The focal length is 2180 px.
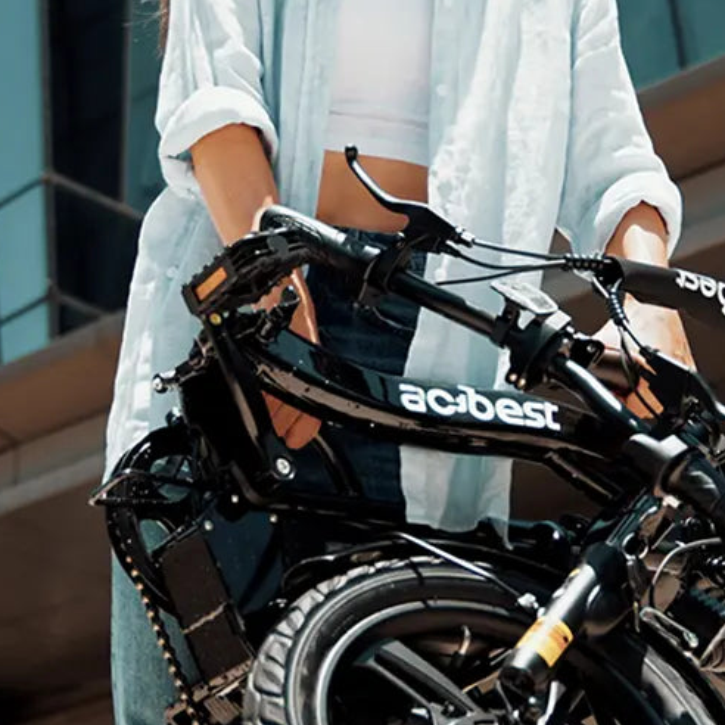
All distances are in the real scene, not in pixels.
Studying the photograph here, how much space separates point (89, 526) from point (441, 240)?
12831mm

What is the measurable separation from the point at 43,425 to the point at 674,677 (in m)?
12.9

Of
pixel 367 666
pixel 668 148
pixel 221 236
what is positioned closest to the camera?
pixel 367 666

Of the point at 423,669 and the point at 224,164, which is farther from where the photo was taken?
the point at 224,164

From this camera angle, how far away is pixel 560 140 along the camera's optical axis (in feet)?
9.84

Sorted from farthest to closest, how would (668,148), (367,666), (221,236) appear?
(668,148) > (221,236) > (367,666)

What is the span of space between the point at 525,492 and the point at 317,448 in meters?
11.5

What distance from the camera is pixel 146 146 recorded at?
20852 millimetres

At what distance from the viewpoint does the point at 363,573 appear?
2.34 metres

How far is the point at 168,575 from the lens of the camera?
2466mm

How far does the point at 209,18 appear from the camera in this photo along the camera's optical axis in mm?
2892

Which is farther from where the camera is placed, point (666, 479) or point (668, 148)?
point (668, 148)

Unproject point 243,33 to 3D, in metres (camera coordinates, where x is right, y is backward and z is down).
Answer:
(-0.16, -2.91, -0.44)

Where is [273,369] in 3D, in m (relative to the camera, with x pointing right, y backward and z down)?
(-0.10, -2.48, 0.01)

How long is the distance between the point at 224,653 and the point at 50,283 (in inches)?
713

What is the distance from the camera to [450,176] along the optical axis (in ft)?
9.41

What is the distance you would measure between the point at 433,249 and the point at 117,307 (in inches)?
693

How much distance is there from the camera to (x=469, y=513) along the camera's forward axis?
107 inches

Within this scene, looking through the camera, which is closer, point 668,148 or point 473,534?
point 473,534

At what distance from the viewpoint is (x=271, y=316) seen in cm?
250

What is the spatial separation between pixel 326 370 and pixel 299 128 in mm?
488

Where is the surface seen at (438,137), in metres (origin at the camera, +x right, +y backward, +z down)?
(0.10, -2.90, -0.30)

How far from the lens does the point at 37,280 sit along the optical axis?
67.0 ft
